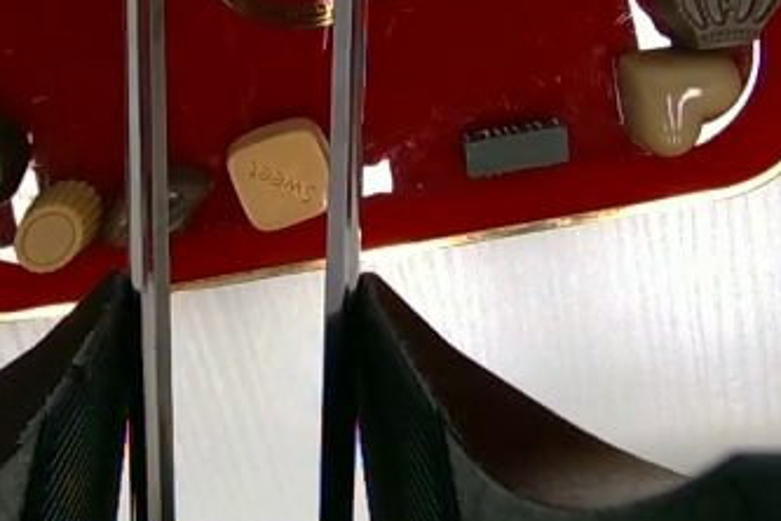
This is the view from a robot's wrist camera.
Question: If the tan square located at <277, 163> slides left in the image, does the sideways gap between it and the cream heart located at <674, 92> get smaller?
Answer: No

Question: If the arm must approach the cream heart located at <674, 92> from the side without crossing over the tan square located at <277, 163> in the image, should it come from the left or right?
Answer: Right

